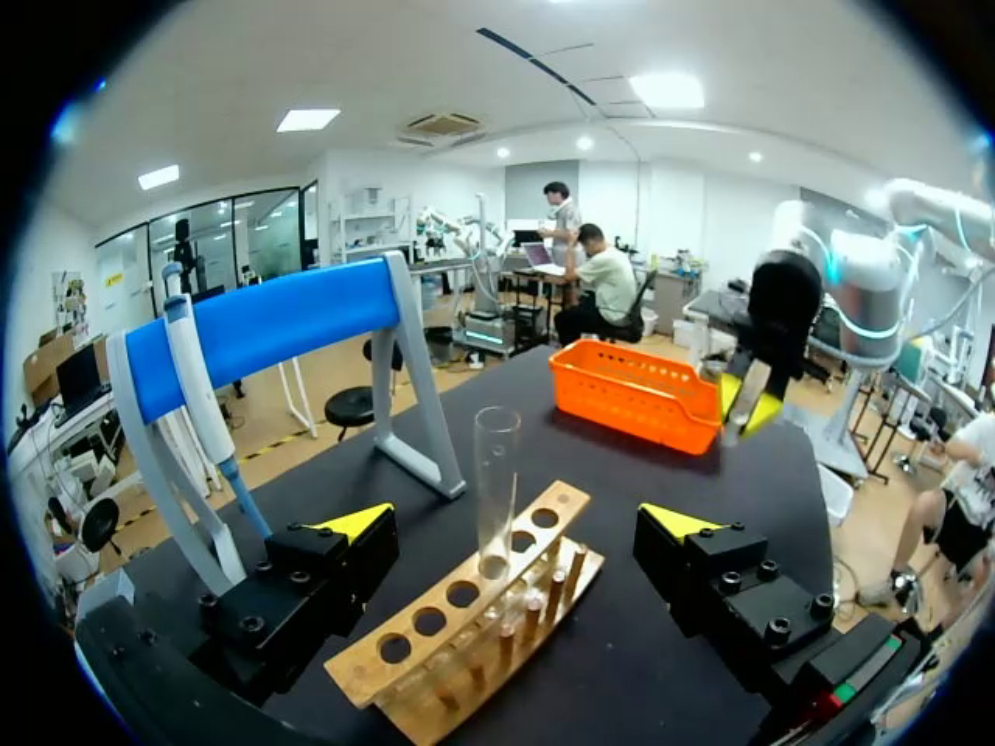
The real-world width of the upright test tube @ 495,484 is close to 1.9 centimeters.
Measured from the camera, the upright test tube @ 495,484 is 15.2 centimeters away.
